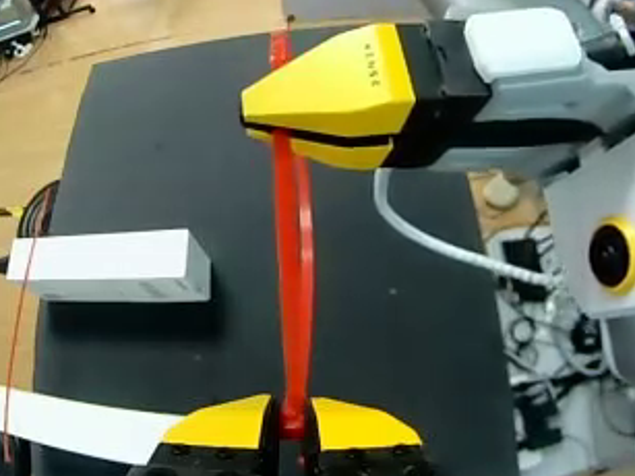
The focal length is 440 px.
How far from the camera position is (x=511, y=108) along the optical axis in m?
0.114

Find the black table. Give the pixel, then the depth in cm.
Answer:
[143, 112], 73.8 cm

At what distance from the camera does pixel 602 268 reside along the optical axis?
133 millimetres

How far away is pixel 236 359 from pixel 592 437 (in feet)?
3.699

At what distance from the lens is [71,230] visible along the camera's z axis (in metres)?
0.647

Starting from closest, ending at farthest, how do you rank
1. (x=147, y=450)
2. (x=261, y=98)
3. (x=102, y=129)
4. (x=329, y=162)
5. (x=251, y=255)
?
1. (x=261, y=98)
2. (x=329, y=162)
3. (x=147, y=450)
4. (x=251, y=255)
5. (x=102, y=129)

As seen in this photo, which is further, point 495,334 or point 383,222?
point 383,222

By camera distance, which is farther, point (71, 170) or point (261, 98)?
point (71, 170)

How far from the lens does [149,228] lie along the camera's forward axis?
2.107 feet

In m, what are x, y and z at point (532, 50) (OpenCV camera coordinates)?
(0.058, -0.049, 0.099)

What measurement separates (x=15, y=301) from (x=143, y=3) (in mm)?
1737

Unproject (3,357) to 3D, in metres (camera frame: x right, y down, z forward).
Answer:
(-1.194, 0.479, 1.322)

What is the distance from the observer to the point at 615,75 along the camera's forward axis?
101mm

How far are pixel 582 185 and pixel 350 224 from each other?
19.24 inches

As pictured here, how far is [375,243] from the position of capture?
619 mm

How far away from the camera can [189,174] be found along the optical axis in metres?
0.677

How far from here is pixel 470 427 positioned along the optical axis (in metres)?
0.512

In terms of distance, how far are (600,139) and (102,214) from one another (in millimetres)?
694
